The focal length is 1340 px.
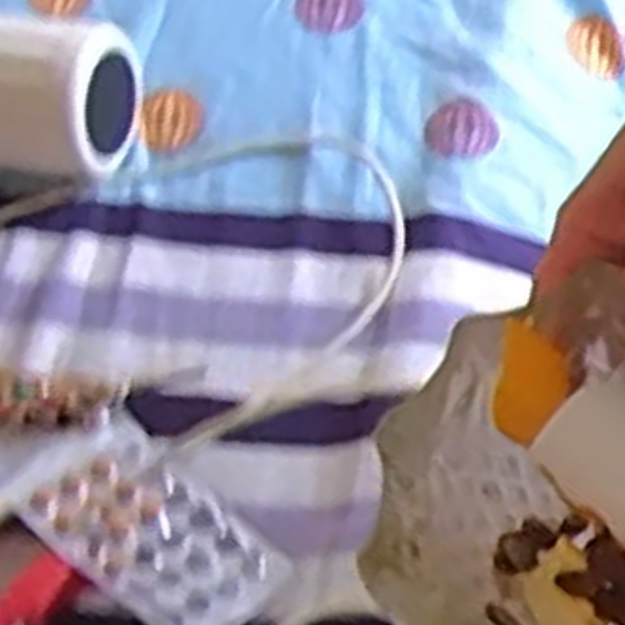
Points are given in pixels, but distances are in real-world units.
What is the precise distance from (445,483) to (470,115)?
29.6 cm

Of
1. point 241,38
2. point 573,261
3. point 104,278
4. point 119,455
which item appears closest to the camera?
point 573,261

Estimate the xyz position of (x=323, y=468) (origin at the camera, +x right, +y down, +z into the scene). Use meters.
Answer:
(0.005, 0.062, 0.541)

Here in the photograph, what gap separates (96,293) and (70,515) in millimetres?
117

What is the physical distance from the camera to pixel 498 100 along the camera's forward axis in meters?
0.658

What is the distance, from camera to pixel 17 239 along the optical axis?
625 mm

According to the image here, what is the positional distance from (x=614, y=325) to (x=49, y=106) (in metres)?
0.302

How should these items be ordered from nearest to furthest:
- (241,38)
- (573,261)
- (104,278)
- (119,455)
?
(573,261), (119,455), (104,278), (241,38)

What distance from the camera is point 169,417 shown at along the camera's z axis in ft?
1.849

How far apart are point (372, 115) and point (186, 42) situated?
0.109 meters

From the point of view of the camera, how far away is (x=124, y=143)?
0.649 metres

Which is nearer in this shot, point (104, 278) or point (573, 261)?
point (573, 261)

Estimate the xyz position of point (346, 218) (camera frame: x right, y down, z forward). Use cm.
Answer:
(1.6, -4.3, 61.6)

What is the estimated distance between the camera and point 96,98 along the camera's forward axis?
61.8cm

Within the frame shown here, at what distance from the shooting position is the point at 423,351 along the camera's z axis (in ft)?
1.866

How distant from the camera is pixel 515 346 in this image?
0.404 meters

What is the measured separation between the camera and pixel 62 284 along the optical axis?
0.603m

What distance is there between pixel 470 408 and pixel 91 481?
195mm

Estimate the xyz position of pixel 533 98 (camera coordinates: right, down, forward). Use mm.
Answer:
(112, -108, 667)

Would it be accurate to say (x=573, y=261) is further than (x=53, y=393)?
No

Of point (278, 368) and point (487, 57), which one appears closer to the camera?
point (278, 368)

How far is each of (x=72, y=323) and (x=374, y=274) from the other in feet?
0.442

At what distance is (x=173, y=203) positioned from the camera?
2.107 ft
